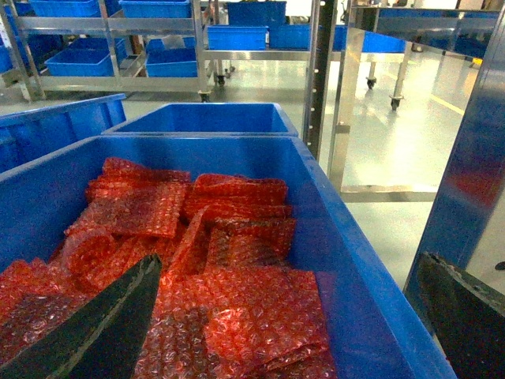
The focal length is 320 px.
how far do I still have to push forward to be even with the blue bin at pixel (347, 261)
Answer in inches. About 3.2 inches
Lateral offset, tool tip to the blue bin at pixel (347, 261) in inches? 1.9 inches right
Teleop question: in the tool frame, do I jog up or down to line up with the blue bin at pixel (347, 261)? Down
